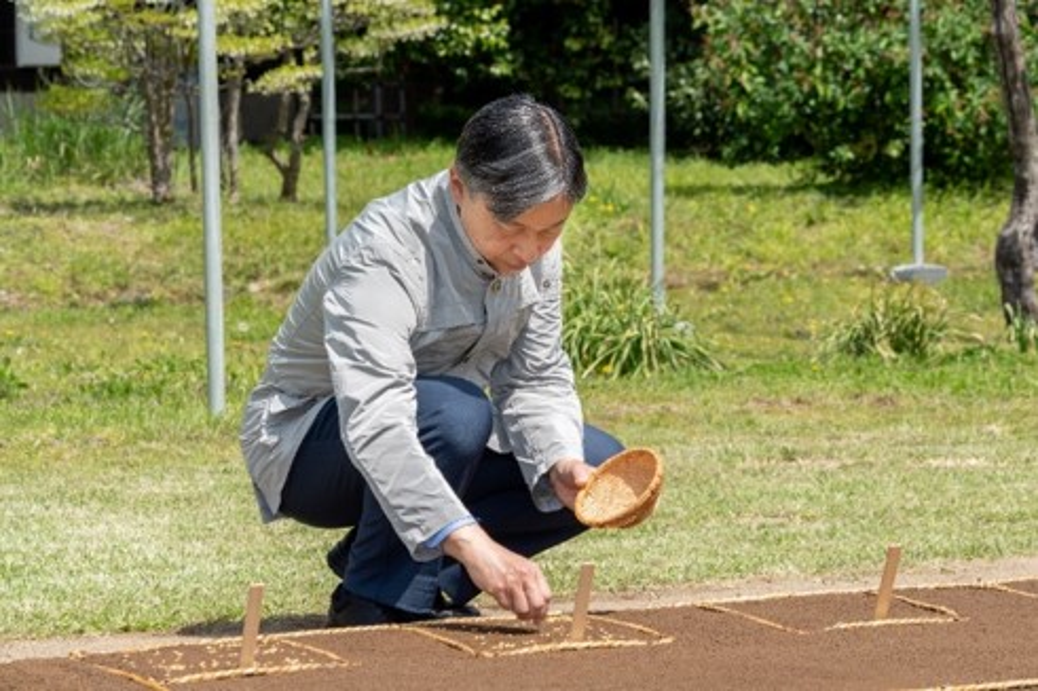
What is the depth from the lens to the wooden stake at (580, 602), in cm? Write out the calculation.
Edges: (588, 562), (575, 641)
Real span across the line of sight ≈ 18.1 cm
Span in pixels = √((588 − 575)² + (641 − 562)²) = 80 px
Focal length ≈ 2370 px
Depth = focal length × real span / span in pixels = 2370 × 18.1 / 80 = 536.2 cm
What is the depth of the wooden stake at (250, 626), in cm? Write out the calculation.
Edges: (256, 583), (246, 669)
Real span across the line of sight ≈ 18.5 cm
Span in pixels = √((256 − 246)² + (669 − 583)²) = 87 px
Depth = focal length × real span / span in pixels = 2370 × 18.5 / 87 = 504.0 cm
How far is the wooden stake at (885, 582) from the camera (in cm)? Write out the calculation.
Edges: (895, 545), (879, 619)
Real span across the line of sight ≈ 18.5 cm
Span in pixels = √((895 − 879)² + (619 − 545)²) = 76 px
Depth = focal length × real span / span in pixels = 2370 × 18.5 / 76 = 576.9 cm
